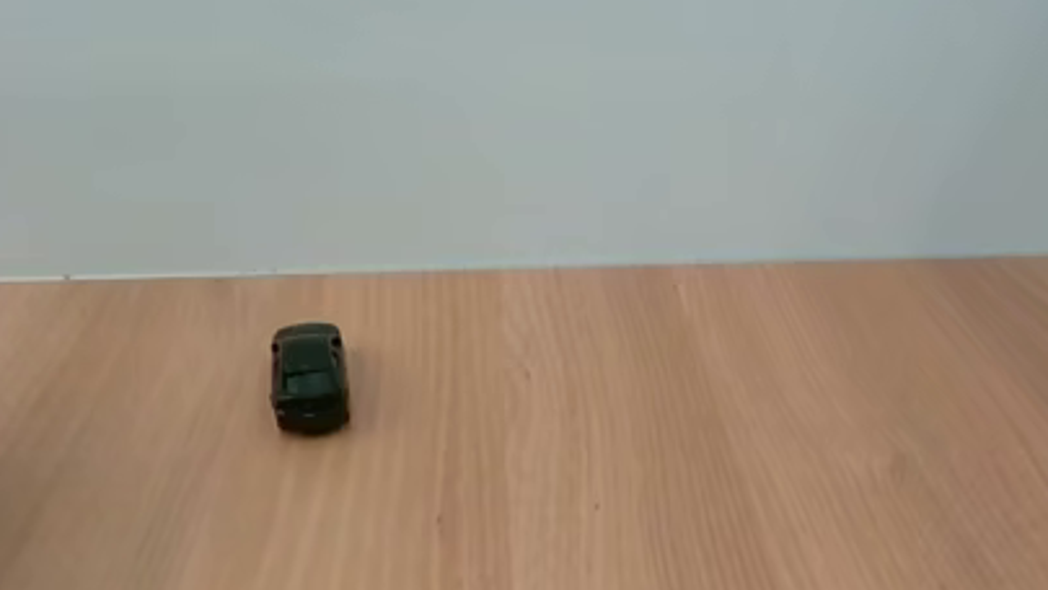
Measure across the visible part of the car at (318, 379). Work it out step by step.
Actual size ≈ 2.7 cm
Endpoints: (272, 379), (345, 379)
Size in the image = 345 - 272 = 73 px
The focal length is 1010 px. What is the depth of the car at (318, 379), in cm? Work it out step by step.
Depth = focal length · actual size / size in the image = 1010 · 2.7 / 73 = 37.4 cm
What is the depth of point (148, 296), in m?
0.459
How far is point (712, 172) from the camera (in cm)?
47.3
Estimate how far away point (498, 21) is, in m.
0.424
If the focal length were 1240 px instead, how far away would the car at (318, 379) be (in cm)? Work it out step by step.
Depth = focal length · actual size / size in the image = 1240 · 2.7 / 73 = 45.9 cm
